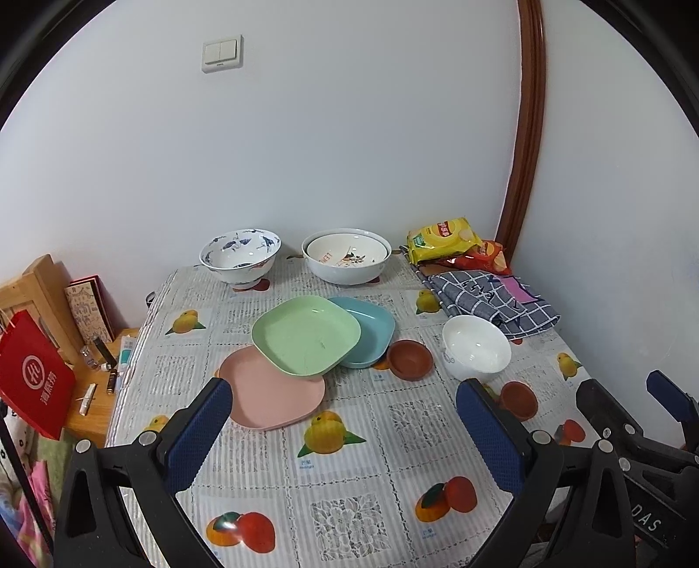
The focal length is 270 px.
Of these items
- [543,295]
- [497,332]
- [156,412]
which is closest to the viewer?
[156,412]

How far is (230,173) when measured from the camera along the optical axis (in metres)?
0.515

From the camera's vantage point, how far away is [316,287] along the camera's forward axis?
0.562 meters

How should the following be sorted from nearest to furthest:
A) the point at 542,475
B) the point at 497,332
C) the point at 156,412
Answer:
the point at 542,475 → the point at 156,412 → the point at 497,332

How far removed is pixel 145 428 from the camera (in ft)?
0.907

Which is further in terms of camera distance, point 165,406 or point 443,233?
point 443,233

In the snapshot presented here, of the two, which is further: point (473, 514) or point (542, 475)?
point (473, 514)

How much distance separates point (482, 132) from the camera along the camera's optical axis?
54.7 centimetres

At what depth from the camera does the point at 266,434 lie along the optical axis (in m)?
0.307

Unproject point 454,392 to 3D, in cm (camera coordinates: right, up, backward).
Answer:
(16.7, -13.5, -37.1)

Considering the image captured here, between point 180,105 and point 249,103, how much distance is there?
0.539 ft

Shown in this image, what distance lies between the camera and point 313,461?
284 millimetres

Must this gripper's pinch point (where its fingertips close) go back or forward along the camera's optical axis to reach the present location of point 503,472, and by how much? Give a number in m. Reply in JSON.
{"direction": "back", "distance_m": 0.067}

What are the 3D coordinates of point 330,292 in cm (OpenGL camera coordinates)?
(-3.0, 2.2, -54.9)

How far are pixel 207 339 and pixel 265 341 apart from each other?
0.130 m

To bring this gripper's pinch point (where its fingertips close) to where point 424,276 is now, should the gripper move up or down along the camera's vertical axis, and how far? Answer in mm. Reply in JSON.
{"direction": "up", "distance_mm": 97}

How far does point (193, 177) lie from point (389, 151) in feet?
1.524

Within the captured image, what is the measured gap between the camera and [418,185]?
2.047 feet

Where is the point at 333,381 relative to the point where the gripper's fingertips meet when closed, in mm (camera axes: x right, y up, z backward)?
(-16, -79, -252)

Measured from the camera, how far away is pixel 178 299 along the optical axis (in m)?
0.502

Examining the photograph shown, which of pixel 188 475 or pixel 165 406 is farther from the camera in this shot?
pixel 165 406

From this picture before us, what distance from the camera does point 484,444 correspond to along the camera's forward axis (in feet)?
0.261

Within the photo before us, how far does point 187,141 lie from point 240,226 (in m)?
0.253

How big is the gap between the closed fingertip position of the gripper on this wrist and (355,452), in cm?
22.3

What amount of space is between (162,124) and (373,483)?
767 mm

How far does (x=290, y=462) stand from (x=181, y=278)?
51.1cm

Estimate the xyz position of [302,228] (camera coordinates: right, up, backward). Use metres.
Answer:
(-0.104, 0.185, -0.638)
